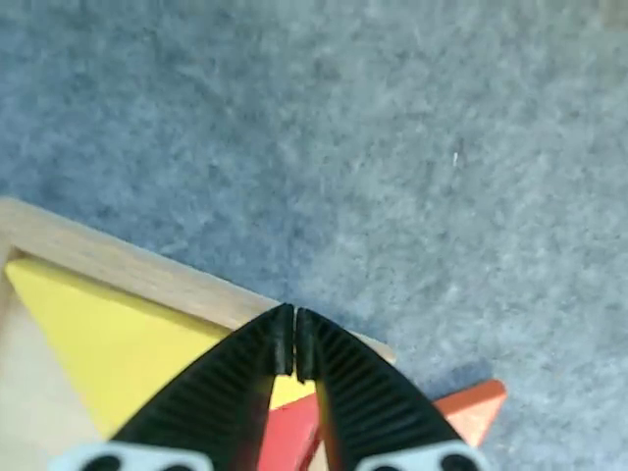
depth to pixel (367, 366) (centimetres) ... 9.9
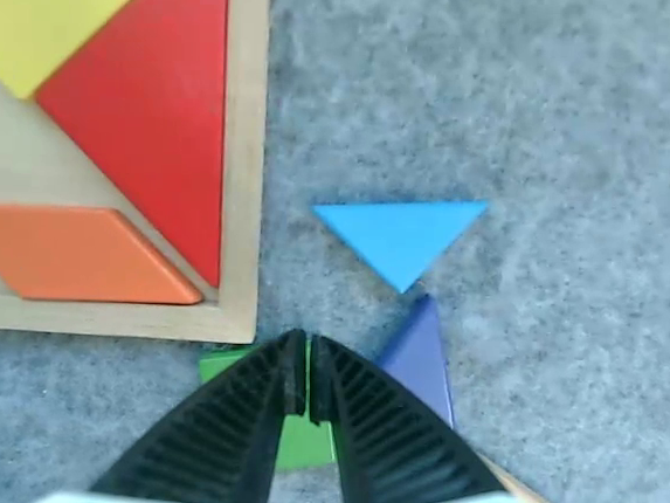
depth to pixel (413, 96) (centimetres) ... 14.7
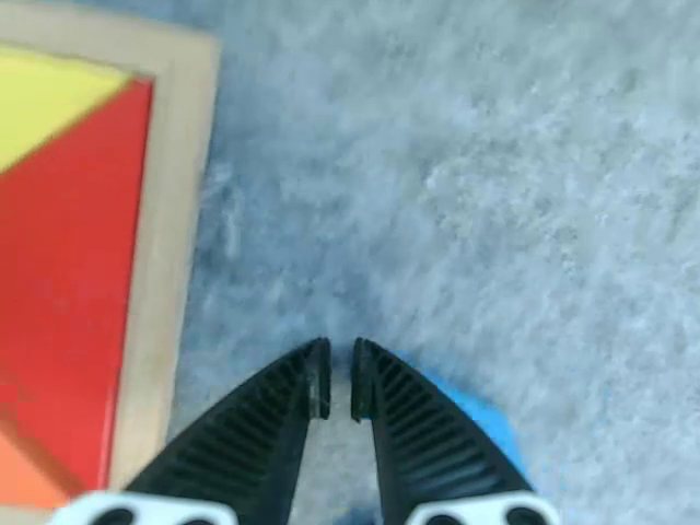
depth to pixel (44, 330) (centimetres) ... 10.3
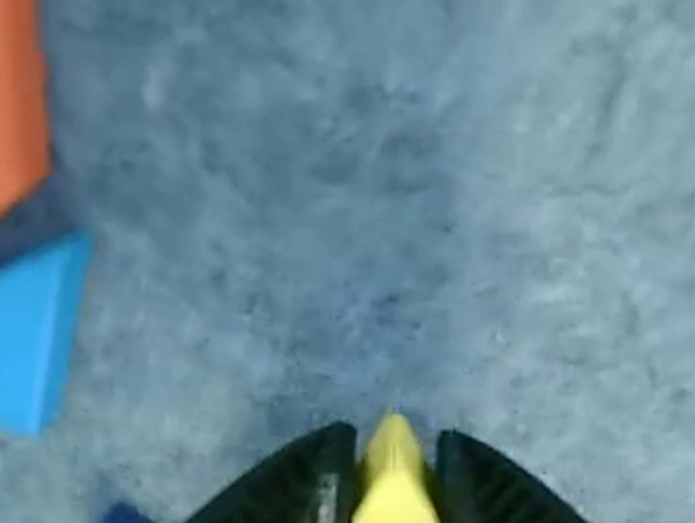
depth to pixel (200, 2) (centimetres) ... 11.1
